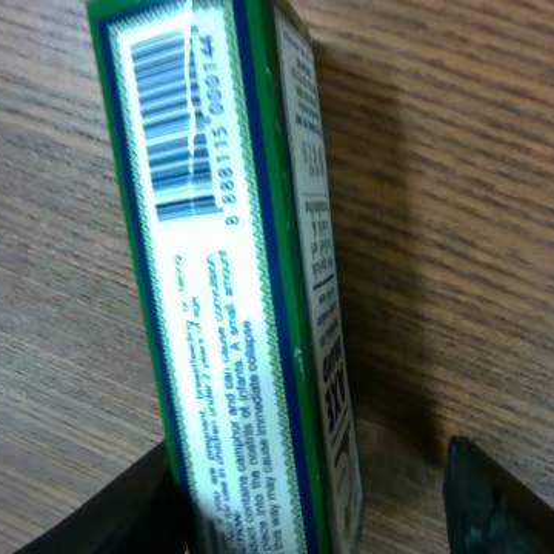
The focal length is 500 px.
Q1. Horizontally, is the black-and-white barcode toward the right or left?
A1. Left.

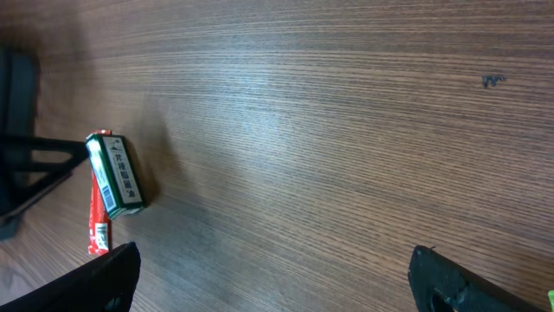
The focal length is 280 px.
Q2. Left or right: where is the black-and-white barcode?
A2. Left.

